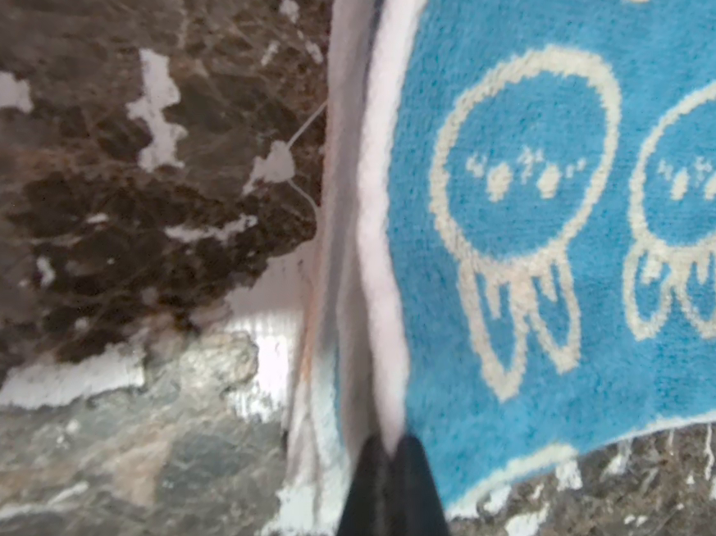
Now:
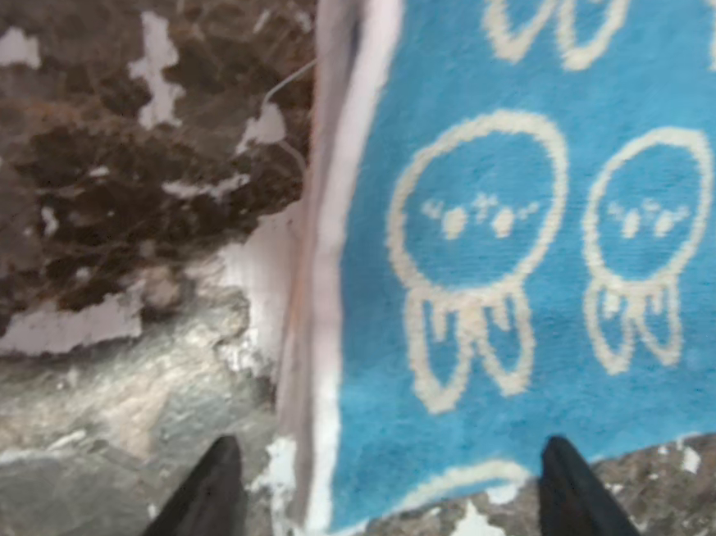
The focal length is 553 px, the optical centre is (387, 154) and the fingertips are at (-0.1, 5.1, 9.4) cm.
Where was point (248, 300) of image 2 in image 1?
[257, 345]
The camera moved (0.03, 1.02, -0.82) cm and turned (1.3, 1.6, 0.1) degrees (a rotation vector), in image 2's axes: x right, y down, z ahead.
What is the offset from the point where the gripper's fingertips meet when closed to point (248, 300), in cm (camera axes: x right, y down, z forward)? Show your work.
In image 1: (257, 345)
Lens distortion: small
With the camera's turn undone = (257, 345) rotated by (-1.3, -1.6, -0.1) degrees = (240, 361)
Parallax in y = 361 - 300 = 61 px
Pixels from centre = 361 - 154 = 207 px
Depth = (focal length × move down - pixels from centre × move ahead) / parallax = (553 × 1.02 - 207 × (-0.82)) / 61 = (564.06 - (-169.74)) / 61 = 733.8 / 61 = 12.0 cm
Right of the camera ≈ -3.0 cm
Down from the camera ≈ 3.0 cm
Offset = (right, down, depth) - fingertips = (-3.0, 3.0, 12.0) - (-0.1, 5.1, 9.4) = (-2.9, -2.1, 2.6) cm
Between the fingers? no
